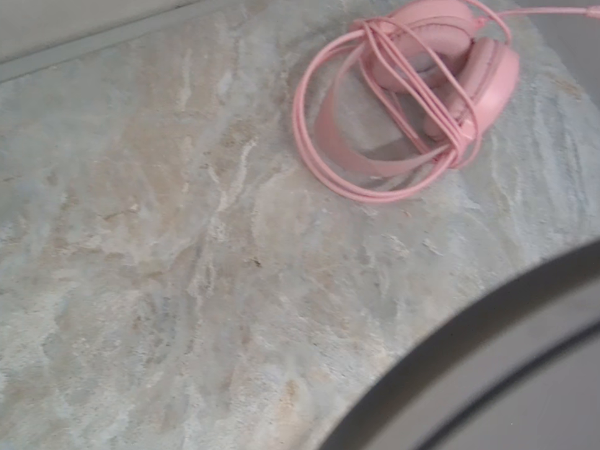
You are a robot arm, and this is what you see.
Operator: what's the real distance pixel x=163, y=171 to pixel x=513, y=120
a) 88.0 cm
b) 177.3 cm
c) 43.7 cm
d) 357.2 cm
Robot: c
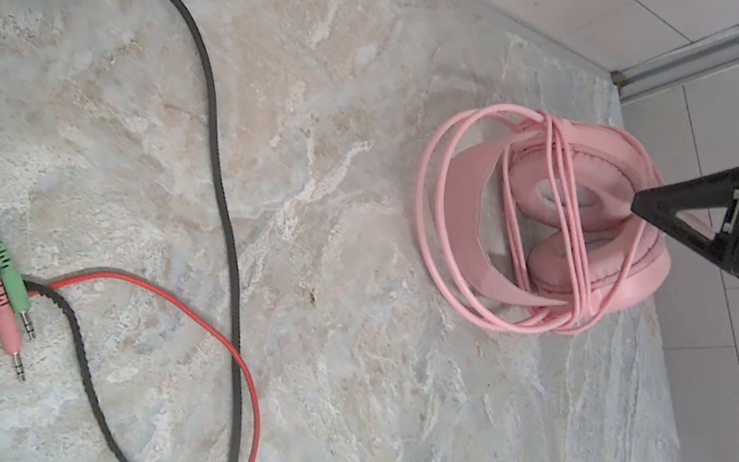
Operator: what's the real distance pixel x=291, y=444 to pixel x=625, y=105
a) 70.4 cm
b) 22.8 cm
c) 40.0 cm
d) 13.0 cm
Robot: a
